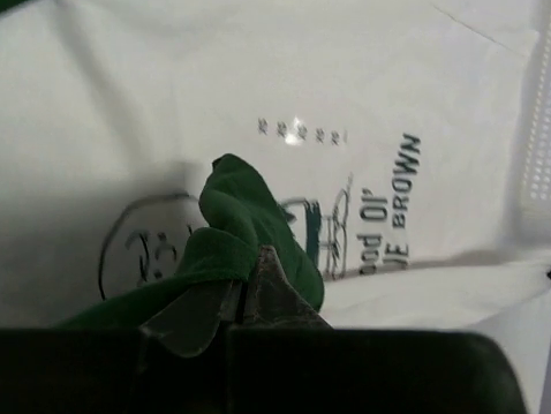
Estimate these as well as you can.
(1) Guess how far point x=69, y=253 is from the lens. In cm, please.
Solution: 26.2 cm
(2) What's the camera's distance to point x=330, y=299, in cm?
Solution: 39.4 cm
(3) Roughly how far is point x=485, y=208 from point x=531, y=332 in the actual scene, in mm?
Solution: 264 mm
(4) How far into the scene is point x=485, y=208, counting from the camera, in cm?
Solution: 53.9 cm
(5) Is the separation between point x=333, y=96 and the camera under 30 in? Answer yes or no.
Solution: yes
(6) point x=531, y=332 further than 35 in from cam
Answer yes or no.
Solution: no
